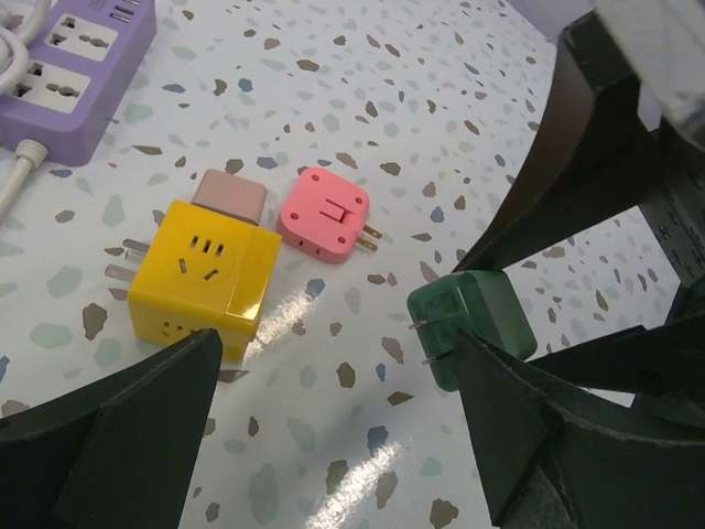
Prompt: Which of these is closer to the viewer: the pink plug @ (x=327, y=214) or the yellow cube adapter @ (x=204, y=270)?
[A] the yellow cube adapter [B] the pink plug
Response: [A]

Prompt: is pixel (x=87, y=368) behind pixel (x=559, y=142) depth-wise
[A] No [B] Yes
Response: [B]

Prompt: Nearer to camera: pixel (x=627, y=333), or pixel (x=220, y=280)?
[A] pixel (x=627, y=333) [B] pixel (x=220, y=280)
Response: [A]

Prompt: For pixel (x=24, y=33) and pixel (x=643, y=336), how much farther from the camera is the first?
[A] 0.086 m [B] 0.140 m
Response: [B]

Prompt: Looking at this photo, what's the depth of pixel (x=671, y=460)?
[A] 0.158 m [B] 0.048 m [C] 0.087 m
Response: [B]

